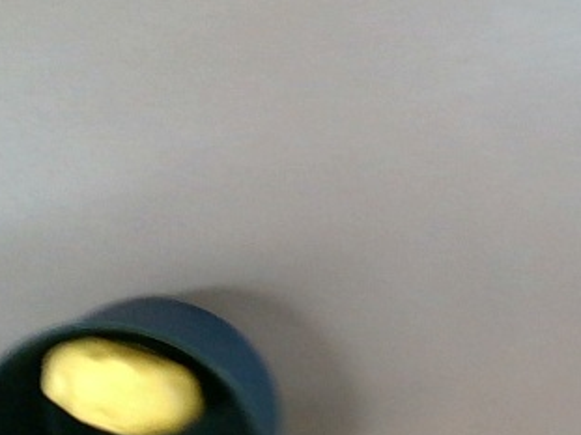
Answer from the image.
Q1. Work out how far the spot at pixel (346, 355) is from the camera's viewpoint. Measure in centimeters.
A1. ~47.0 centimeters

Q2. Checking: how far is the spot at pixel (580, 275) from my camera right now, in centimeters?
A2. ~44.0 centimeters

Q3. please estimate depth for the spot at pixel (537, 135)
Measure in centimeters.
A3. ~43.5 centimeters

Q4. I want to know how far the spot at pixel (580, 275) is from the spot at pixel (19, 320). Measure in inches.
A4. ~14.3 inches

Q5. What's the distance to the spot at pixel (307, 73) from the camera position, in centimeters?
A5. ~45.3 centimeters

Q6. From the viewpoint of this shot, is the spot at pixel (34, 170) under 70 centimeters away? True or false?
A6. true

